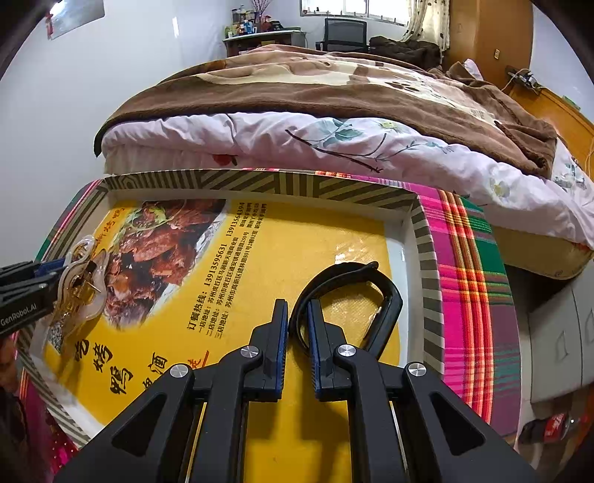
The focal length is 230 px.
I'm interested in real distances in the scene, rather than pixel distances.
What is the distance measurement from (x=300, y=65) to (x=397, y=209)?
2.837ft

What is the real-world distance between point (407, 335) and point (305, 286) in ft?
0.23

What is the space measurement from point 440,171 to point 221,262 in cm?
40.1

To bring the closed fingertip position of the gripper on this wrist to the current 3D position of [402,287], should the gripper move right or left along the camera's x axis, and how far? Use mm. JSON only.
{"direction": "right", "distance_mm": 71}

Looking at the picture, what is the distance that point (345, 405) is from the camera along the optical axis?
101 millimetres

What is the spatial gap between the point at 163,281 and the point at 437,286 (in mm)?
177

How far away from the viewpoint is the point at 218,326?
0.13 metres

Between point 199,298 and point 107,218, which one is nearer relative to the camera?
point 199,298

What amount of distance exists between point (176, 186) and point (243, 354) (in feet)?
0.58

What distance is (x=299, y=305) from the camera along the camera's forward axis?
4.86 inches

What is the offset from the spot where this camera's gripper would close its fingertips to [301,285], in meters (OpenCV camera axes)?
(0.003, -0.014, 0.014)

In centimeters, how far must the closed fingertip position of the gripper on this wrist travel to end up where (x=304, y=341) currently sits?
1.8

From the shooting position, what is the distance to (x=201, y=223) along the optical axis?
0.18m

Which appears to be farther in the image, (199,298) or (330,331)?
(199,298)

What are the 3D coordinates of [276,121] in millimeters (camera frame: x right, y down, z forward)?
(-39, -258, 408)

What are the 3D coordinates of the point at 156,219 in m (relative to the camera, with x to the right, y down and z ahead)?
(-0.131, -0.029, 0.187)

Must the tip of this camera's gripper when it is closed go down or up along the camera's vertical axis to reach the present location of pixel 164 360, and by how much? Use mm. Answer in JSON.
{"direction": "down", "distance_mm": 33}

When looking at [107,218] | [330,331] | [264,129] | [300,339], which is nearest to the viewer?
[330,331]

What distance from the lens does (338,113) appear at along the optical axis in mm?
427

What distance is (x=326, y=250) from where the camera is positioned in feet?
0.52

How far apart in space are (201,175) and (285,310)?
136mm

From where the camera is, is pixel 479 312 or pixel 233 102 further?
pixel 233 102

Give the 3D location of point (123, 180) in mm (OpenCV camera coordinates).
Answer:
(-190, -77, 193)

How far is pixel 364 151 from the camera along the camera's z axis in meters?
0.37

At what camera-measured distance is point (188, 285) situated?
0.14m

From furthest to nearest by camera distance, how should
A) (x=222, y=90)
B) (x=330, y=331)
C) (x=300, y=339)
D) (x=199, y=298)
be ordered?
(x=222, y=90) > (x=199, y=298) > (x=300, y=339) > (x=330, y=331)

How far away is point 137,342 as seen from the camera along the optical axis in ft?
0.39
